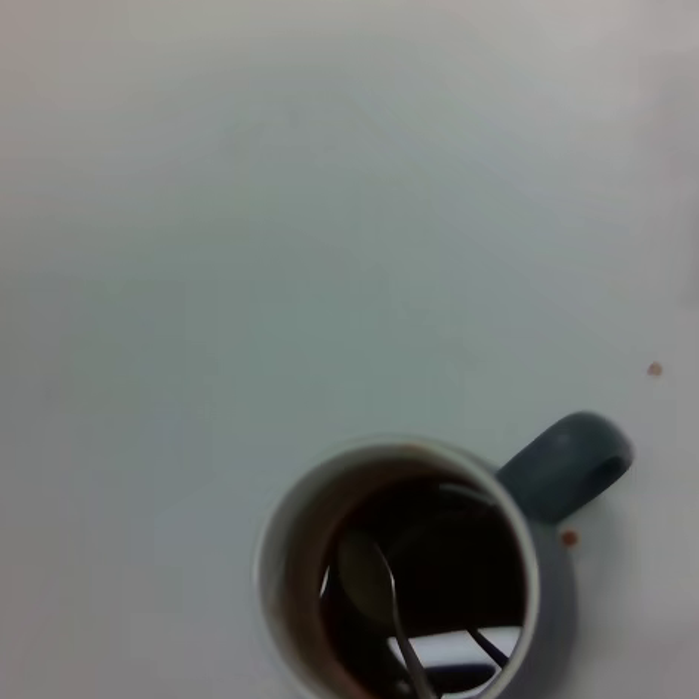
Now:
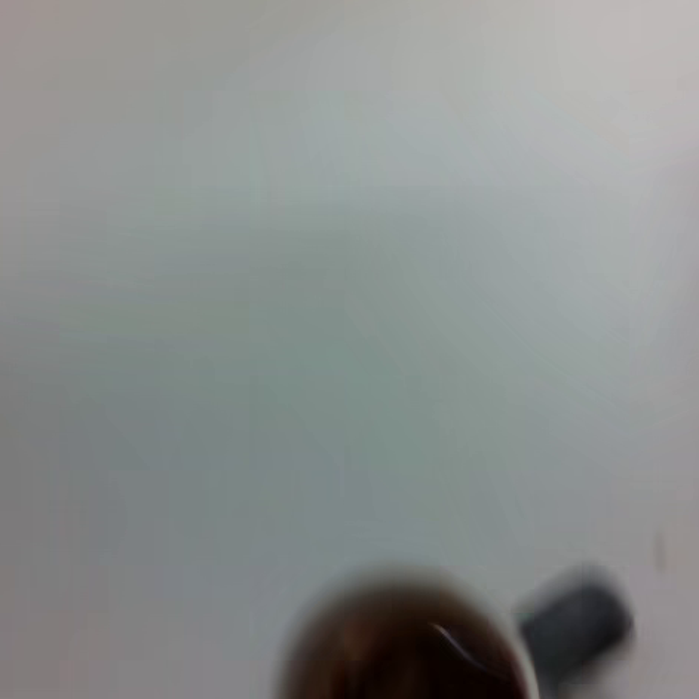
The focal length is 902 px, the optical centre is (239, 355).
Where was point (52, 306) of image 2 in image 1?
[3, 229]
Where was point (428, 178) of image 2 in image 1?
[376, 28]
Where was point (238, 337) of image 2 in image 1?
[199, 236]
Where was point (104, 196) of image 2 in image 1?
[36, 99]
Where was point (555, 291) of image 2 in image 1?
[525, 137]
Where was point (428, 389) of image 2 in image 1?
[402, 264]
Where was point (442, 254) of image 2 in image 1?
[402, 113]
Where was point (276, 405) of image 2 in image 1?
[248, 303]
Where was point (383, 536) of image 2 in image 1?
[373, 424]
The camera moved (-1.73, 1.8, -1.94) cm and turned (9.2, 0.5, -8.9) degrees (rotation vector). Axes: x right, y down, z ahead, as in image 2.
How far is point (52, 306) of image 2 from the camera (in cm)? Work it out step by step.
Match in image 1: (3, 229)
Lens distortion: small
Without the rotation = (3, 229) rotated by (-9.2, -0.5, 8.9) degrees = (9, 339)
Parallax in x = 9 - 52 = -43 px
Pixels from centre = 9 - 239 = -230 px
Depth = (focal length * move right - pixels from centre * move ahead) / parallax = (902 * (-1.73) - (-230) * (-1.94)) / (-43) = (-1560.46 - 446.2) / (-43) = -2006.66 / (-43) = 46.7 cm
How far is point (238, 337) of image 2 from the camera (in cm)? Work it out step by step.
Match in image 1: (199, 236)
Lens distortion: small
Without the rotation = (199, 236) rotated by (-9.2, -0.5, 8.9) degrees = (199, 376)
Parallax in x = 199 - 238 = -39 px
Pixels from centre = 199 - 239 = -40 px
Depth = (focal length * move right - pixels from centre * move ahead) / parallax = (902 * (-1.73) - (-40) * (-1.94)) / (-39) = (-1560.46 - 77.6) / (-39) = -1638.06 / (-39) = 42.0 cm
